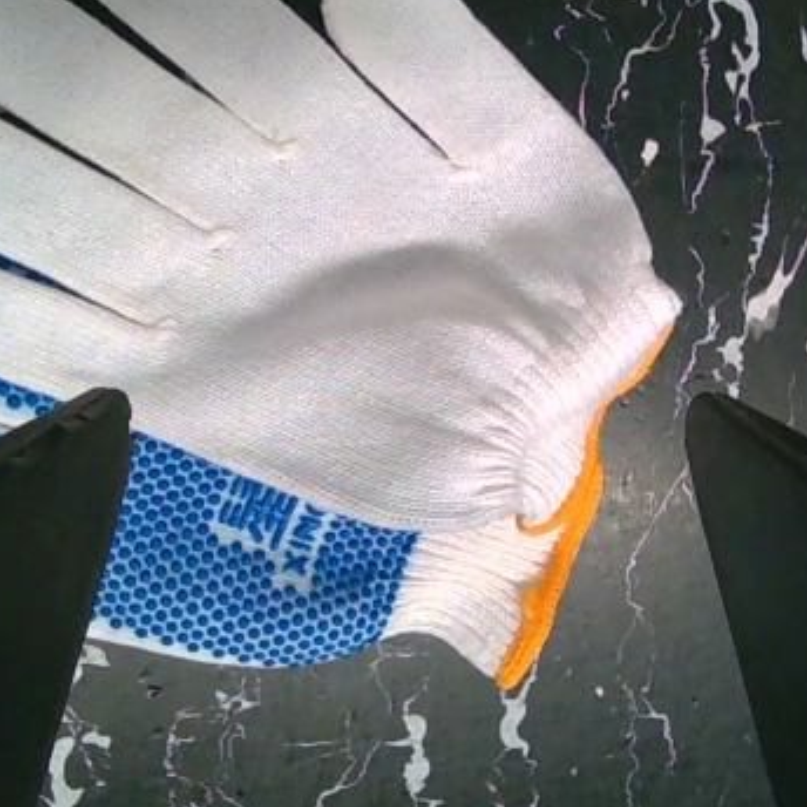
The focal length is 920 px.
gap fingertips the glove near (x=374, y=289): 8.3 cm
